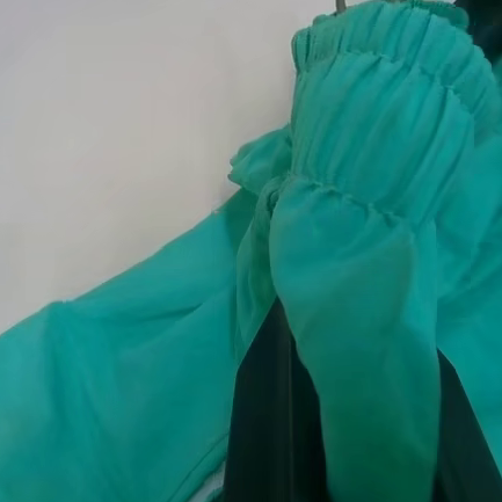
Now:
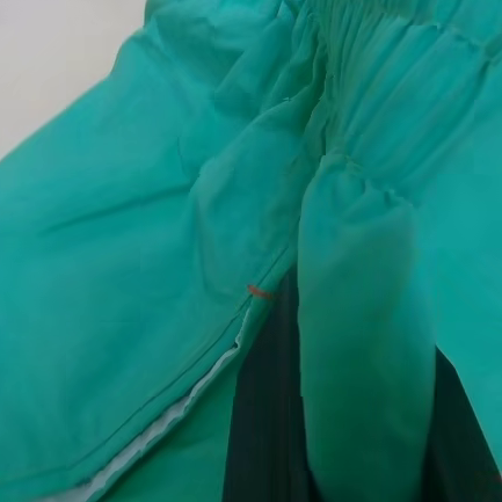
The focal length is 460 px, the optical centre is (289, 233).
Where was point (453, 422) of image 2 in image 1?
on the gripper
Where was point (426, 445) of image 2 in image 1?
on the gripper
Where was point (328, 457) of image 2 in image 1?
on the gripper
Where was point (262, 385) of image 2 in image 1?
on the gripper
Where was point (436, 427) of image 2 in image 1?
on the gripper
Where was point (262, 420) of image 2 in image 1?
on the gripper
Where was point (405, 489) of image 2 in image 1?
on the gripper
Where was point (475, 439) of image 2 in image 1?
on the gripper
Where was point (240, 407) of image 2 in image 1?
on the gripper
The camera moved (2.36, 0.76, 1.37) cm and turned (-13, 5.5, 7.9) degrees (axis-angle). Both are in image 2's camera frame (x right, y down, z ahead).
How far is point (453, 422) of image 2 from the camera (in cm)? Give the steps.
Match in image 1: it moves with the camera, so can't triangulate
Depth: about 5.9 cm
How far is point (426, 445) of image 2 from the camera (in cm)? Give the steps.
Match in image 1: it moves with the camera, so can't triangulate
Depth: about 5.8 cm
